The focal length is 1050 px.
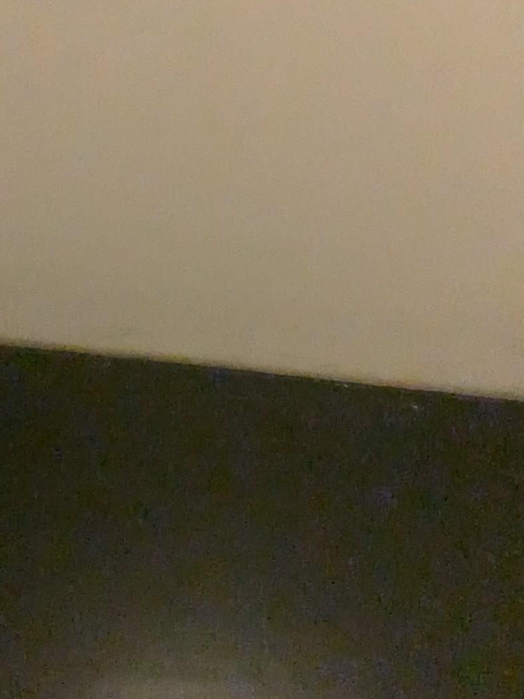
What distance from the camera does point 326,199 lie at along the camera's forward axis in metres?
1.10

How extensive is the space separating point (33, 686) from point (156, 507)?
0.85 feet

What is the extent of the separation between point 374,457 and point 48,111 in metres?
0.66

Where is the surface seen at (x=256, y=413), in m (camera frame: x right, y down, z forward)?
(-0.01, 0.08, 1.37)

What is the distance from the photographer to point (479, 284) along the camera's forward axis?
1.26m

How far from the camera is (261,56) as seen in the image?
0.93 m

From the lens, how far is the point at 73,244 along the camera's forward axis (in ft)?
3.74

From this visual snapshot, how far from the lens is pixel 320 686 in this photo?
1204mm

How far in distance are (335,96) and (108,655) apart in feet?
2.11

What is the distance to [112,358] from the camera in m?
1.34

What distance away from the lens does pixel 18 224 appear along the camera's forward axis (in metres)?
1.10

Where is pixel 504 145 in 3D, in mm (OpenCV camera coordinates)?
(238, -201, 1055)

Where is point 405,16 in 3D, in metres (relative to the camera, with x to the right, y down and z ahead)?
(0.12, -0.28, 0.90)

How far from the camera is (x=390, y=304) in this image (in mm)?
1287

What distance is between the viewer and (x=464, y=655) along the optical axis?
1281mm
